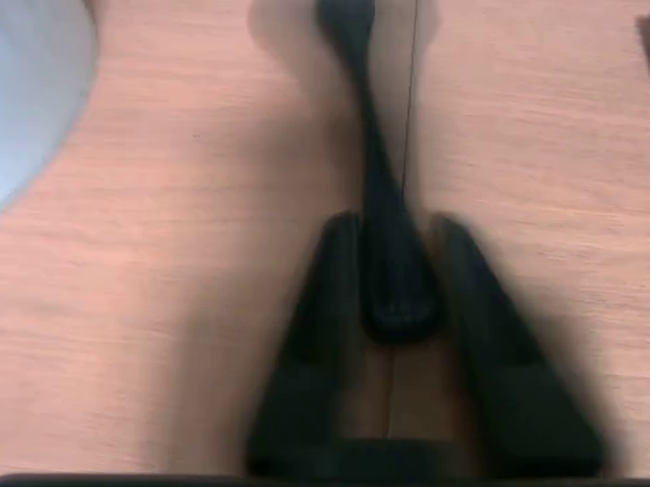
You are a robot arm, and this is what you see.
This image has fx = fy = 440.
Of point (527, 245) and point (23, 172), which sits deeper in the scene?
point (23, 172)
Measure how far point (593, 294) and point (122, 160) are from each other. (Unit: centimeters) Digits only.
14.8
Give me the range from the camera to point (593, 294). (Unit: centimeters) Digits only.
11.8
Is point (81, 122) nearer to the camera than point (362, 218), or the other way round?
point (362, 218)
